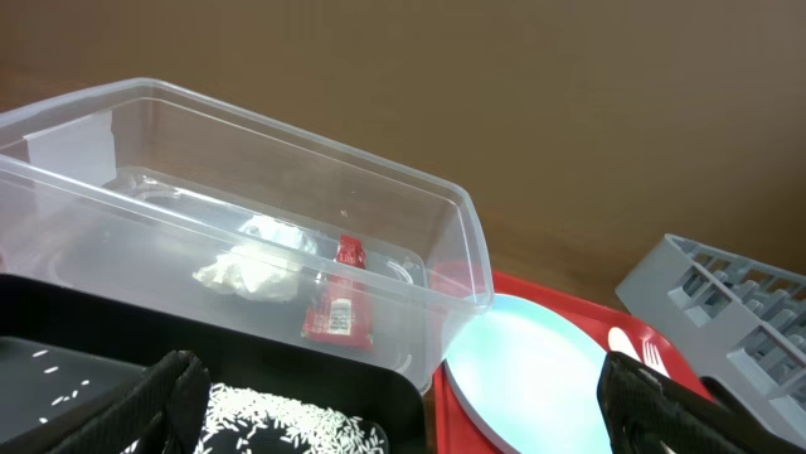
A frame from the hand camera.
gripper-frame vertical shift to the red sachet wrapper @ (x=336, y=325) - Down 99 mm
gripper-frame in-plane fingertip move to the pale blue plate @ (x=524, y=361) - Right 109 mm and down 199 mm
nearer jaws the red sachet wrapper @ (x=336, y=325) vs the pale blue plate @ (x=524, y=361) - The red sachet wrapper
